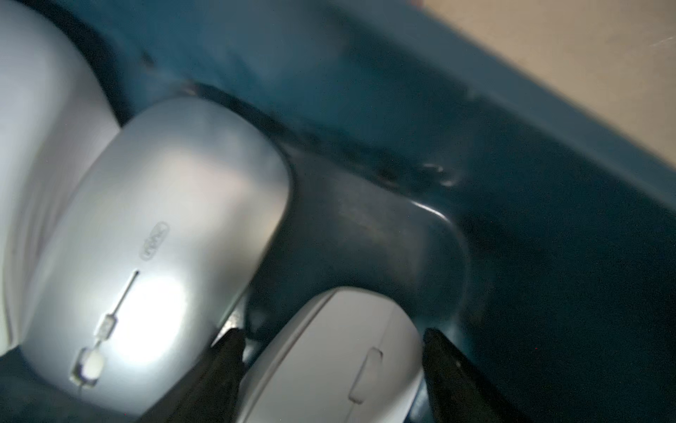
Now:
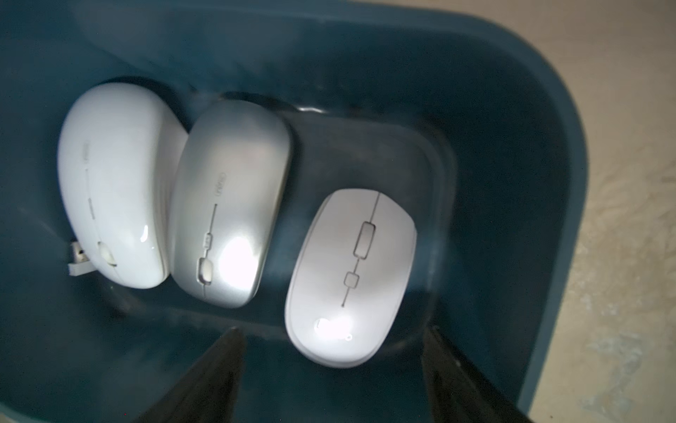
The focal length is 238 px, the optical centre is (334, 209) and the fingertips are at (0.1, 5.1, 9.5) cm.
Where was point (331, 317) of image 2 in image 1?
out of view
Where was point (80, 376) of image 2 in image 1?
out of view
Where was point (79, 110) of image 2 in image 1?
out of view
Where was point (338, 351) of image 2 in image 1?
out of view
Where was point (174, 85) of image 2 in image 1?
[114, 40]
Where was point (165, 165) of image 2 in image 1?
[62, 166]
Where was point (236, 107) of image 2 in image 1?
[213, 115]
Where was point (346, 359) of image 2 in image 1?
out of view
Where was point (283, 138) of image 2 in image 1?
[280, 185]
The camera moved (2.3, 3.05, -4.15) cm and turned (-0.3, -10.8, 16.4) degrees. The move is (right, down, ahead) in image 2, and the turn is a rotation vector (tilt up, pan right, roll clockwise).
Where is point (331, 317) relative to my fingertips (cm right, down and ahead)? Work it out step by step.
In image 1: out of view, so can't triangulate
Depth by eye ≈ 11.6 cm
Right of the camera ≈ -0.1 cm
Down from the camera ≈ 4.9 cm
From the fingertips = (right, down, depth) - fingertips = (-0.1, 4.9, 11.6) - (0.1, 5.1, 9.5) = (-0.2, -0.2, 2.1) cm
If I closed now, would that point be between the fingertips? no
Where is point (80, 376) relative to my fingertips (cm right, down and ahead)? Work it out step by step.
In image 1: out of view, so can't triangulate
Depth by eye ≈ 12.8 cm
Right of the camera ≈ -13.7 cm
Down from the camera ≈ 8.4 cm
From the fingertips = (right, down, depth) - fingertips = (-13.7, 8.4, 12.8) - (0.1, 5.1, 9.5) = (-13.8, 3.3, 3.3) cm
If I closed now, would that point be between the fingertips? no
